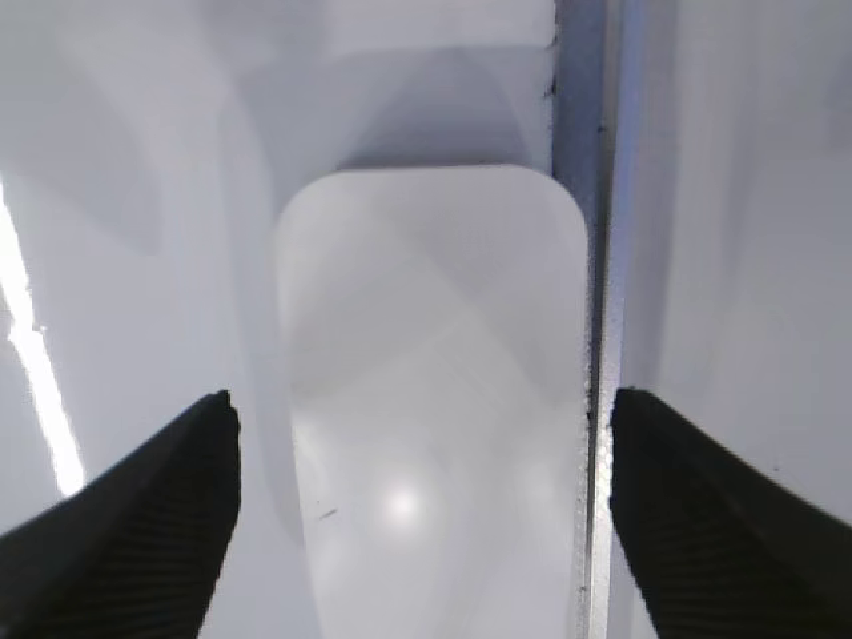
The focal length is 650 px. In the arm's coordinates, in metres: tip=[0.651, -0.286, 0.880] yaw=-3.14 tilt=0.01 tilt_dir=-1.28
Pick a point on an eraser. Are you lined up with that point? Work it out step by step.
Eraser: pixel (427, 265)
Spot straight below the gripper: (421, 361)
Error right in the image ≈ 0.001 m
Error up in the image ≈ 0.023 m
Image right, in the arm's axes = (cos(yaw), sin(yaw)) = (cos(-3.14), sin(-3.14)) = (-1.000, -0.002)
Image up, in the arm's axes = (-sin(yaw), cos(yaw)) = (0.002, -1.000)
Move = error right * image right + error up * image up = 0.001 * (-1.000, -0.002) + 0.023 * (0.002, -1.000) = (-0.001, -0.023) m
Target = tip + move = (0.651, -0.286) + (-0.001, -0.023) = (0.650, -0.309) m
Length of the move = sqrt((-0.001)^2 + (-0.023)^2) = 0.023 m
Lined up (within 0.02 m)? 0.023 >= 0.02, so no
